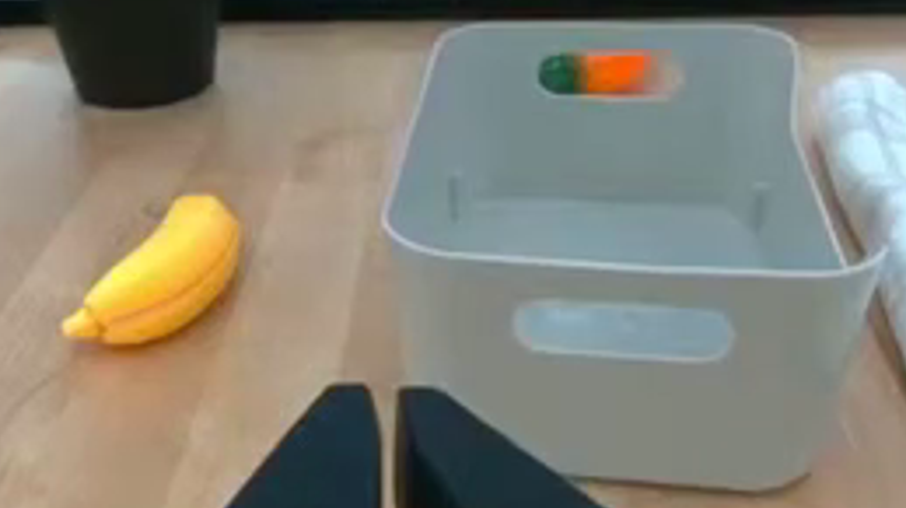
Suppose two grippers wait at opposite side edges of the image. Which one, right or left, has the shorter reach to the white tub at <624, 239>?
right
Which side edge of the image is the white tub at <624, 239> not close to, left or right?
left
